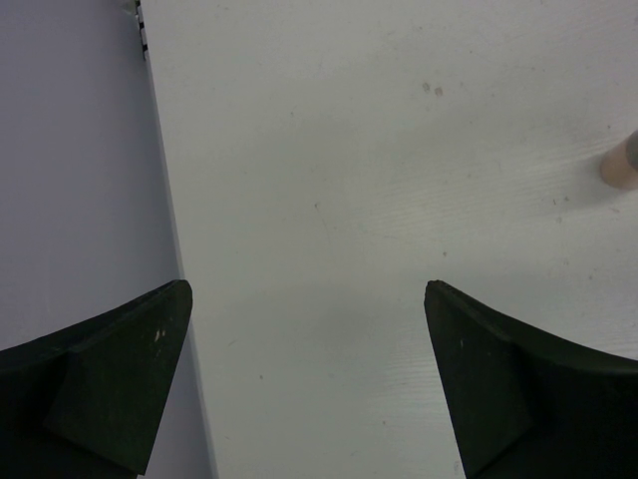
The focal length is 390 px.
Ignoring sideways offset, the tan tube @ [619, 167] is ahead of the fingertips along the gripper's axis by 10.4 centimeters.
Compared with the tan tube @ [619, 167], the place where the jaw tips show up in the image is lower.
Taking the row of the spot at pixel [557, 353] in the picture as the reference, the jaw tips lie above it.
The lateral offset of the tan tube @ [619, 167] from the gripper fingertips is 18.8 centimeters right.
